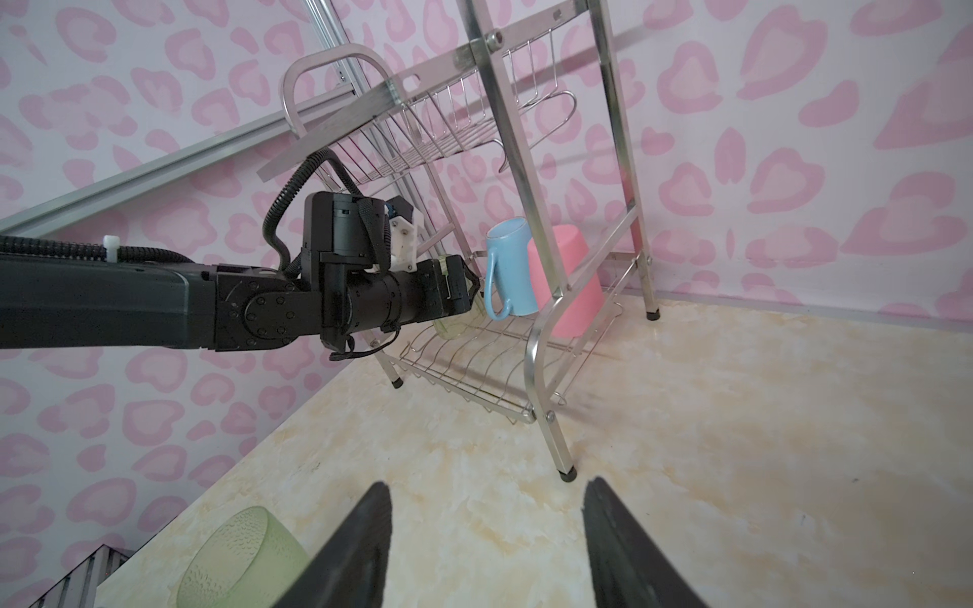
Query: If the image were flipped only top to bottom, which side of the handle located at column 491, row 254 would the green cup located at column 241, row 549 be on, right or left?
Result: left
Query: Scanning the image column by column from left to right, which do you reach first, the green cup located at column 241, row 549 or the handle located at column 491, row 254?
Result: the green cup
